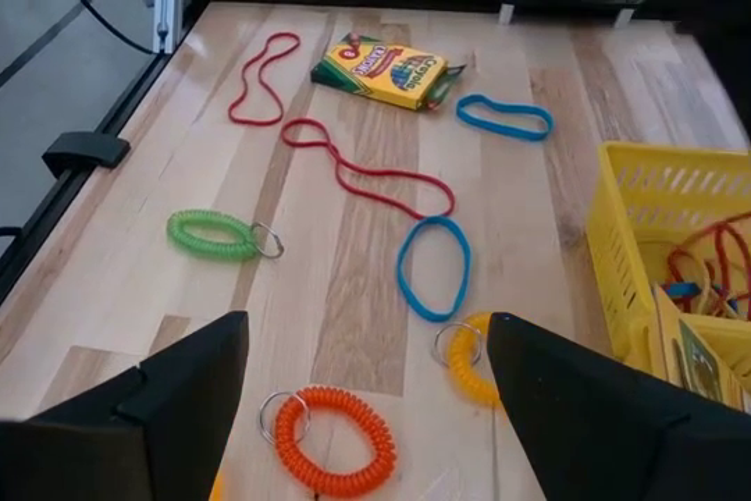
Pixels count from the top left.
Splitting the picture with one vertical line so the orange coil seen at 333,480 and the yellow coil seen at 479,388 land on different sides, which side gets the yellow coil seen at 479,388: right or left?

right

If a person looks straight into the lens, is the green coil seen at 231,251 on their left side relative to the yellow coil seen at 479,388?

no

